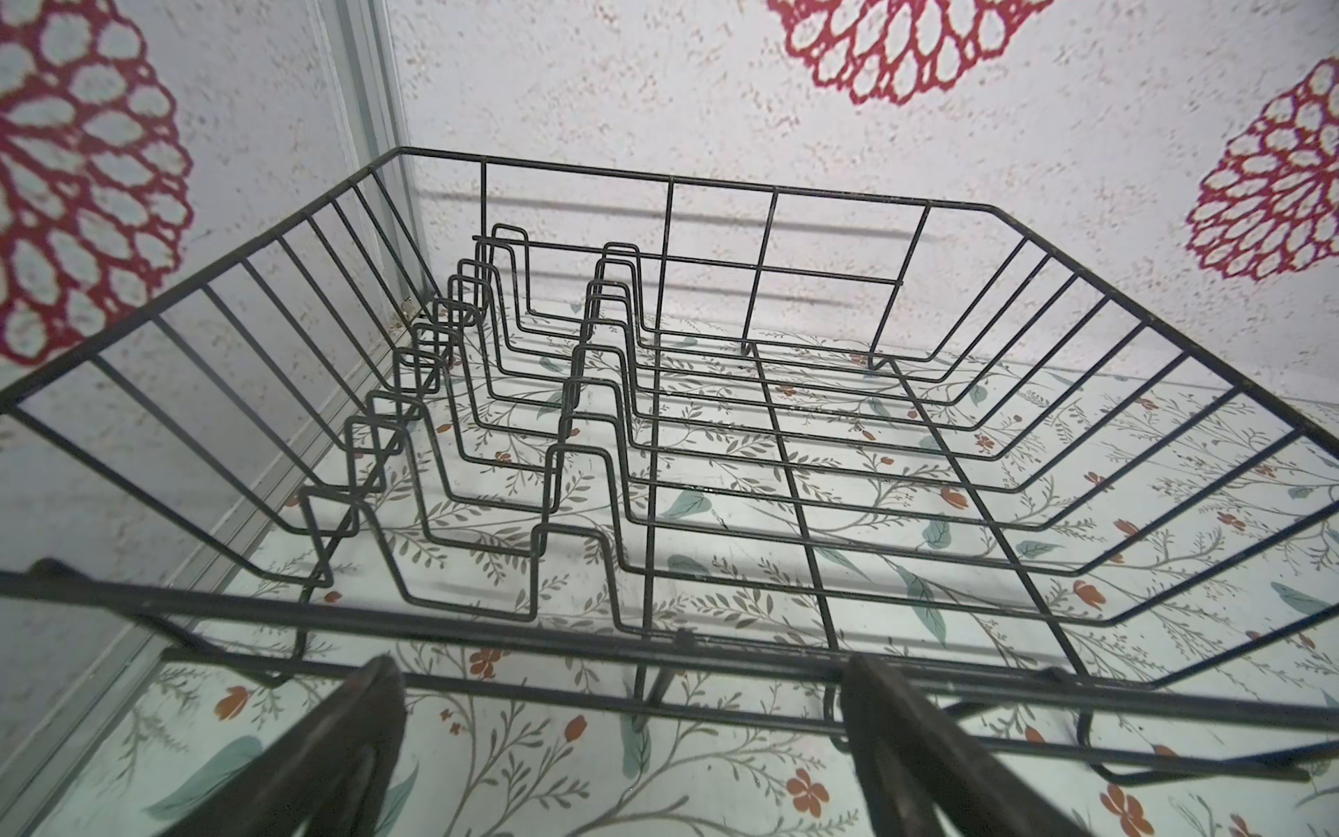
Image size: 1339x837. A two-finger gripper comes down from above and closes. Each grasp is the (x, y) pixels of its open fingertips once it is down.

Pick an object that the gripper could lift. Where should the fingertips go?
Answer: [[230, 729], [288, 637]]

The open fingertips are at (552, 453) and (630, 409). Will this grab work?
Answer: No

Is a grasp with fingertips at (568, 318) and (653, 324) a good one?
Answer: No

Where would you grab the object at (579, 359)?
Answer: [[547, 403], [639, 418]]

